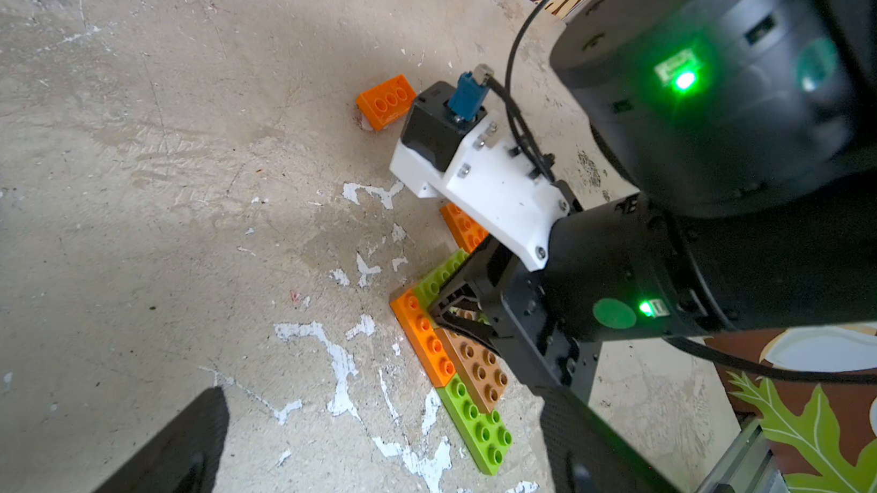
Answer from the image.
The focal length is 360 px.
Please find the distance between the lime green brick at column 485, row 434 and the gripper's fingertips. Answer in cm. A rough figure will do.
20cm

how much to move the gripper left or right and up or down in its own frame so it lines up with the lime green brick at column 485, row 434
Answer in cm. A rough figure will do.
7cm to the right / 16cm down

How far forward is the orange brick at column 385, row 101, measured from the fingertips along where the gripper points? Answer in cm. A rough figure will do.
26cm

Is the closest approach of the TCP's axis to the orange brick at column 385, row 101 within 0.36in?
no

